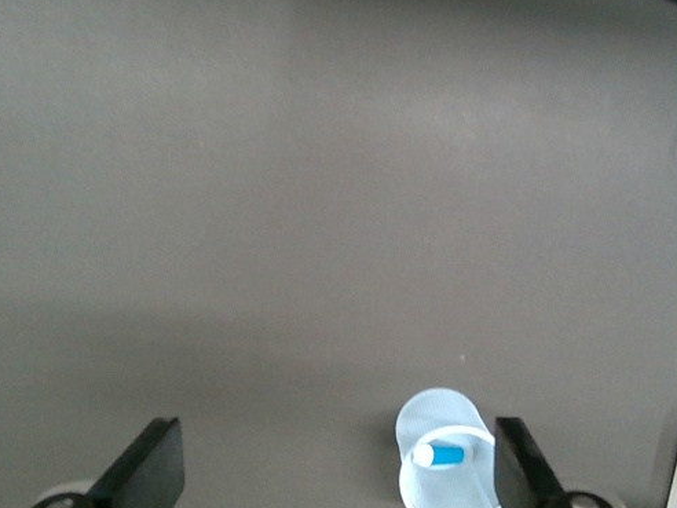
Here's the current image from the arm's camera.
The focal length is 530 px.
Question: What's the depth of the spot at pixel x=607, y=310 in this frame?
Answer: around 0.485 meters

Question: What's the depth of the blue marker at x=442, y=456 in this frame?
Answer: around 0.467 meters

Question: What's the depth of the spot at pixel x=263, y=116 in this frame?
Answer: around 0.474 meters

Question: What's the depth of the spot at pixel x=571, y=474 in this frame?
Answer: around 0.506 meters

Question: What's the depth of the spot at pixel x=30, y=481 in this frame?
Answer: around 0.525 meters

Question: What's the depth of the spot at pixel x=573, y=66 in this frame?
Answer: around 0.459 meters

